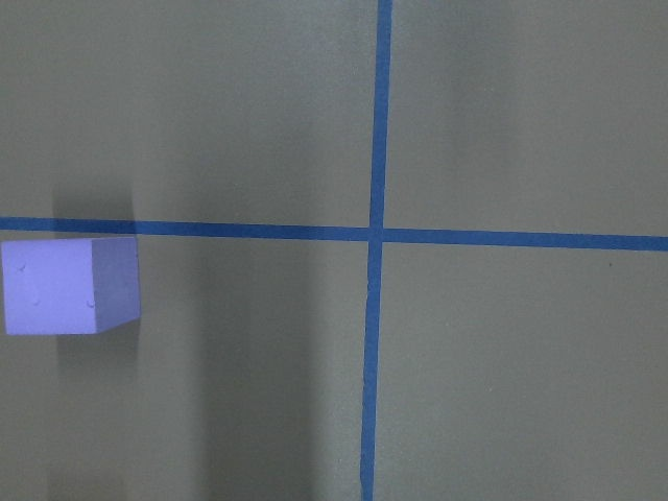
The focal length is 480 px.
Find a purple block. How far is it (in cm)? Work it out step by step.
Pixel: (75, 286)
Opposite edges: (69, 239), (73, 333)
Span in pixels = √((73 − 69)² + (333 − 239)²) = 94 px
True span ≈ 6.0 cm
Depth = focal length × true span ÷ span in pixels = 480 × 6.0 ÷ 94 = 30.6 cm
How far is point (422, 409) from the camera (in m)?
0.353
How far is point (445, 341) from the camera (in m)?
0.350
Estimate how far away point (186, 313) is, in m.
0.362
